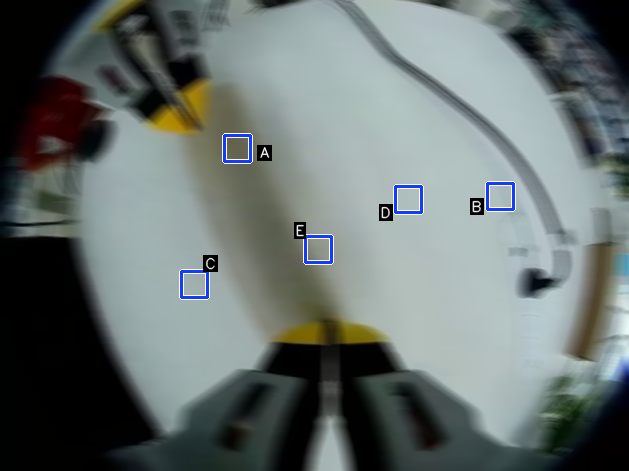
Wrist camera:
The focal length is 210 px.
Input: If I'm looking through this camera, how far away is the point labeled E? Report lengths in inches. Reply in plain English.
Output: It's 5.9 inches away.
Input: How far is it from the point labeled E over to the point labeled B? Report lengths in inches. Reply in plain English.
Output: Looks like 7.7 inches.
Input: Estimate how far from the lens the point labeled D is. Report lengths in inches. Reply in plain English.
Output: Roughly 6.2 inches.
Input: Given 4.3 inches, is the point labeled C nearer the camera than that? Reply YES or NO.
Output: NO
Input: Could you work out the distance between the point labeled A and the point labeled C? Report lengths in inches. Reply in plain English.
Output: 4.8 inches or so.
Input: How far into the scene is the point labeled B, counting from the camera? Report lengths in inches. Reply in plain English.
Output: Roughly 6.3 inches from the viewpoint.
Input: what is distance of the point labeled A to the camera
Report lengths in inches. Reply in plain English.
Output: It's 6.2 inches away.
